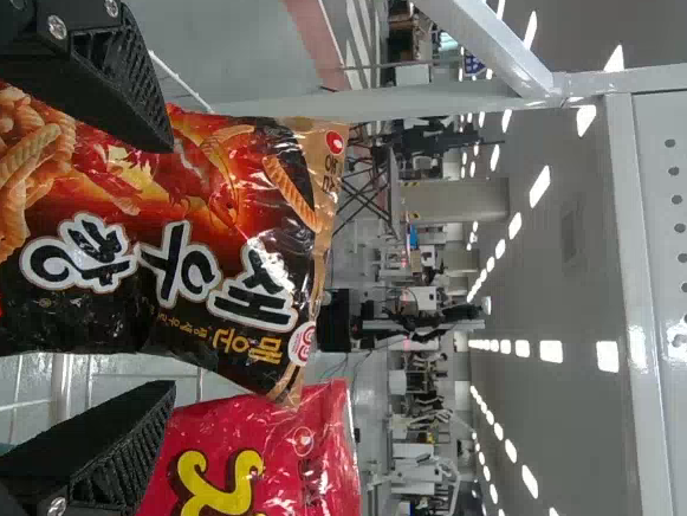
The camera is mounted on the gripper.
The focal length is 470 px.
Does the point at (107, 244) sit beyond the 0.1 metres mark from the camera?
yes
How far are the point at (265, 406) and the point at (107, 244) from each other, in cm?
11.8 centimetres
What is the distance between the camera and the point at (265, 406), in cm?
25.9 centimetres
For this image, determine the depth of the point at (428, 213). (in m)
5.472 metres
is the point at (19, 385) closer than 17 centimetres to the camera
no
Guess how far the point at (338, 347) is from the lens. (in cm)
381.4 centimetres
